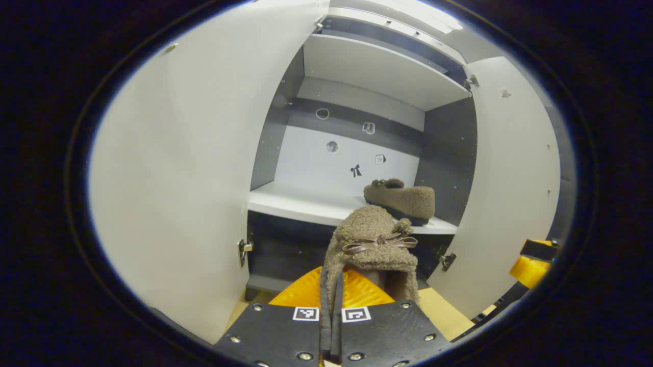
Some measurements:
distance from the surface at <316, 138> to the surface at <382, 95>? Answer in cm.
=> 33.2
Work out how far the surface at <289, 159> is from the camera's viewpoint. Answer in cm.
=> 55.2
The surface at <251, 267> vs the surface at <330, 174>: is the first one nearer the camera? (Y/N)
=> Y
Compute the depth of the surface at <422, 112> in camera coordinates. Answer in cm.
=> 54.5
Has the surface at <382, 95> got more than 40 centimetres of space between it and the camera? (Y/N)
=> Y
